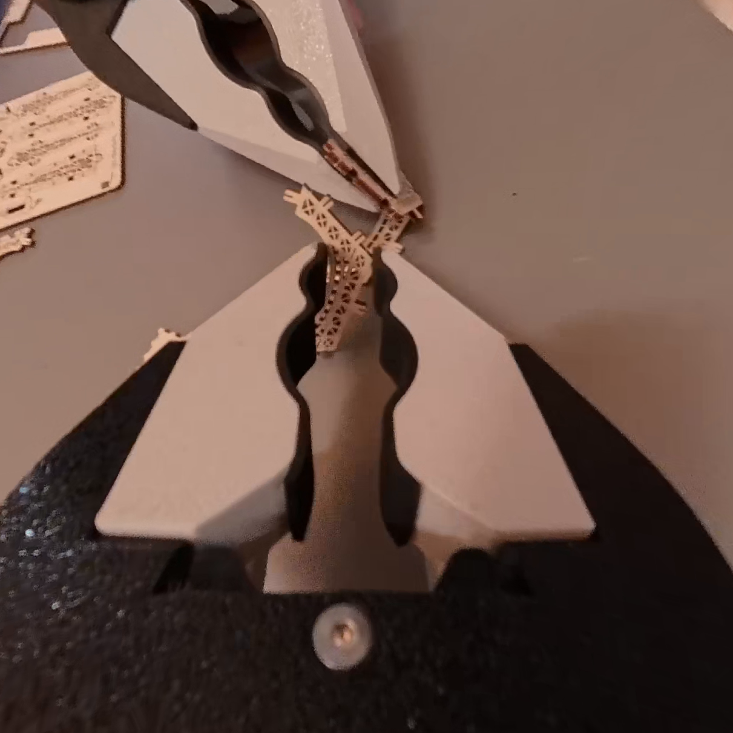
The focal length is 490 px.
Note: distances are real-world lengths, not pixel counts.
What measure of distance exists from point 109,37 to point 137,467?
0.147 m

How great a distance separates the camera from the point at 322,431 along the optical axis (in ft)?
0.550

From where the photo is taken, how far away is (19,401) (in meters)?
0.196

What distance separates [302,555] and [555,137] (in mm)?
173

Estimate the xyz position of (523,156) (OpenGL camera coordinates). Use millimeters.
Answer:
(60, 81, -180)

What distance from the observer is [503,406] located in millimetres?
85

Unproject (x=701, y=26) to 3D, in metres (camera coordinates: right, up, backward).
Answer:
(0.131, 0.133, -0.179)

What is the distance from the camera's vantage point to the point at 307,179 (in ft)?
0.484

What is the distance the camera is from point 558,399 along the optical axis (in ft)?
0.285

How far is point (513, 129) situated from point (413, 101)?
45 mm

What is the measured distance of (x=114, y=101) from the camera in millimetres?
235

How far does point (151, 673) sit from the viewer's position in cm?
5.1

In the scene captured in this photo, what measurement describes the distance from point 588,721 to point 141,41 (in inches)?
7.29

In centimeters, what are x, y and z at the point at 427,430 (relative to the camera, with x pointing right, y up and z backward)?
(1.0, -0.9, -8.1)

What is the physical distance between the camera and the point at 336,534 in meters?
0.158

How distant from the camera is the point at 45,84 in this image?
10.01 inches
